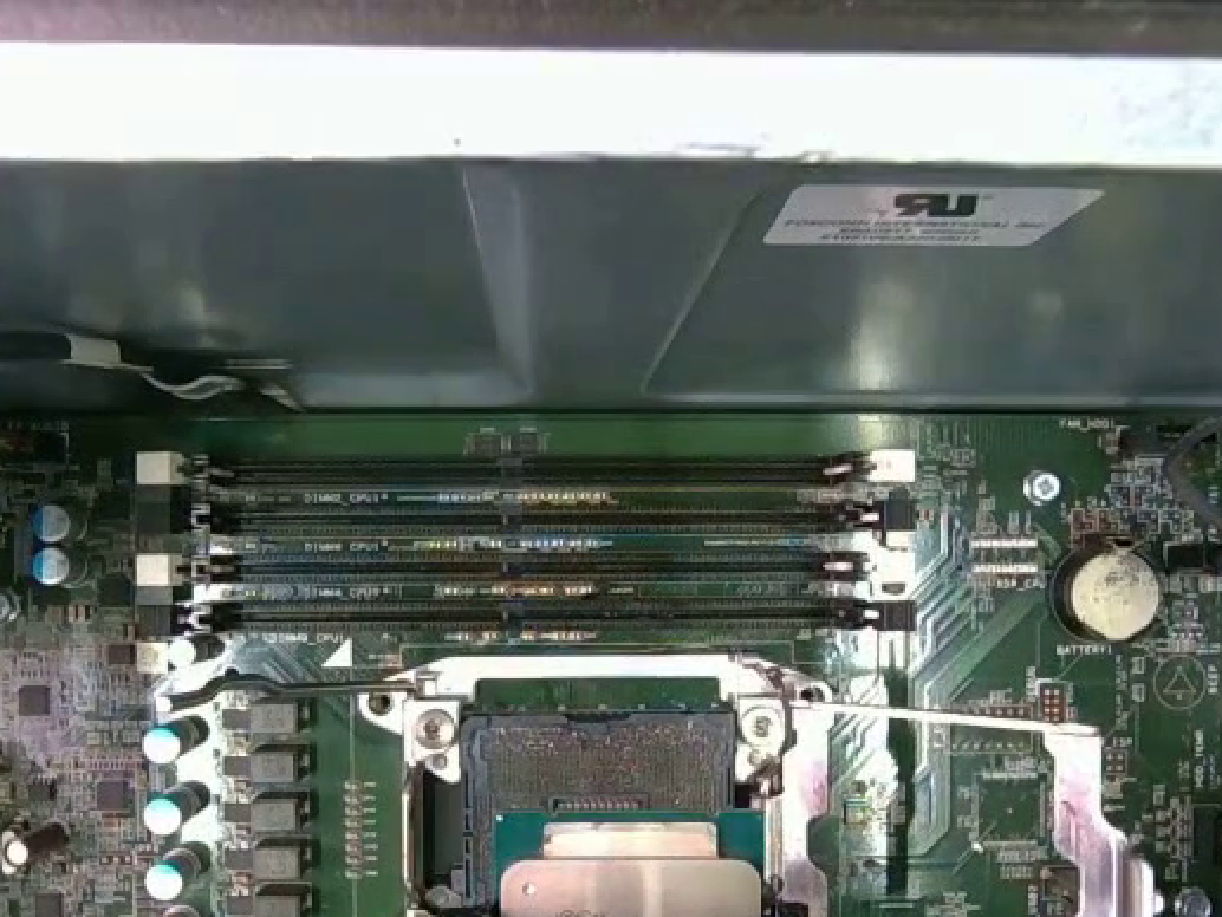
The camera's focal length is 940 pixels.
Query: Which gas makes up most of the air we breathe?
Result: nitrogen
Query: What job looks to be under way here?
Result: installing or removing a computer processor
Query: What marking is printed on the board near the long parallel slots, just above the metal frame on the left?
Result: a white triangle
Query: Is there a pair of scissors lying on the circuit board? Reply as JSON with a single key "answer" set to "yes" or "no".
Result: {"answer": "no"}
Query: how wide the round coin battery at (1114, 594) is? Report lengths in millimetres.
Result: 24 millimeters
